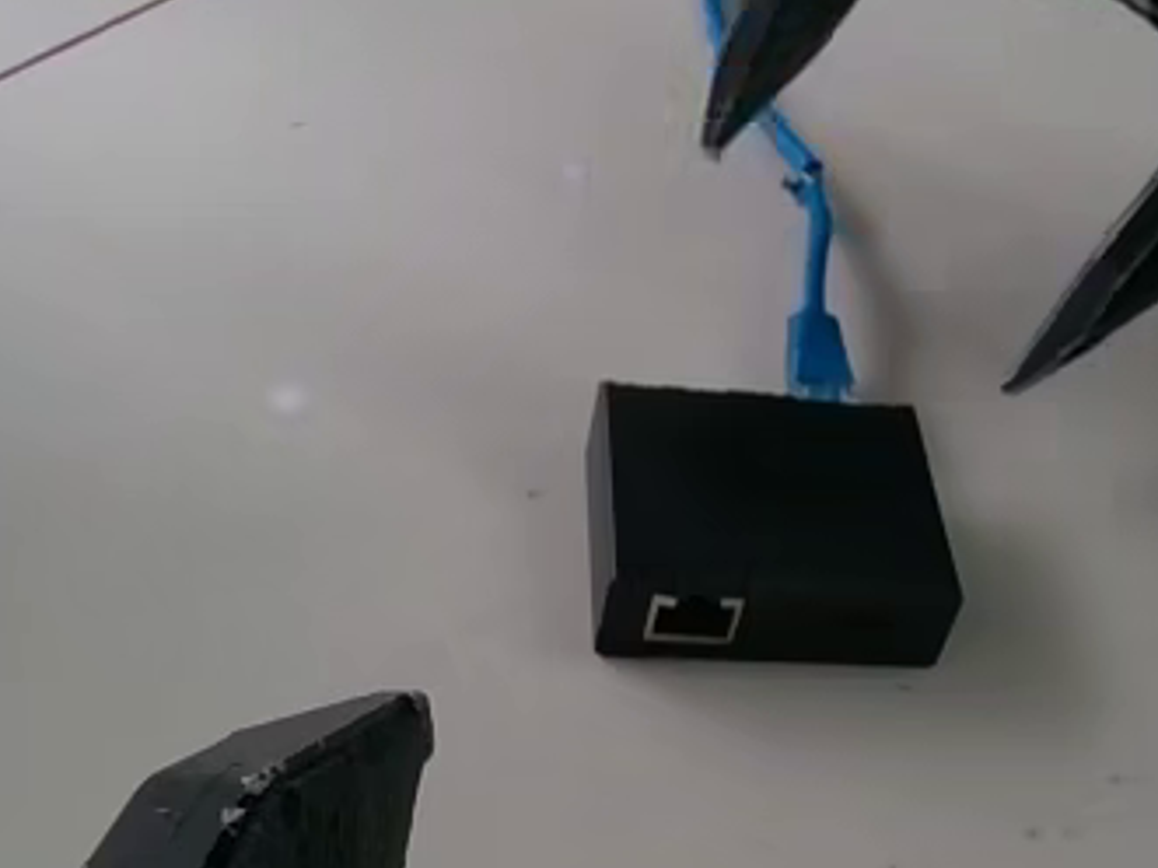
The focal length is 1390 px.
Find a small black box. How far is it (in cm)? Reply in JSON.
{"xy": [764, 530], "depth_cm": 21.5}
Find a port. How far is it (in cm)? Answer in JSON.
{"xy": [687, 617], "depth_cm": 21.3}
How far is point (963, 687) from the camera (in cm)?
22.9
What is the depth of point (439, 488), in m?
0.24
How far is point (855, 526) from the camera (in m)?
0.22
